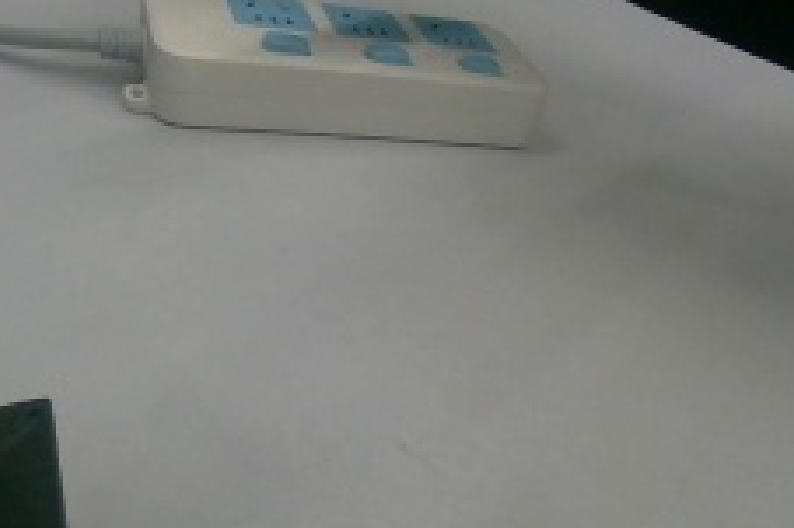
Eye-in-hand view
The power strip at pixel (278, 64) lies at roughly 28 centimeters from the camera.
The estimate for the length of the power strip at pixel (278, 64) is 16 centimeters.
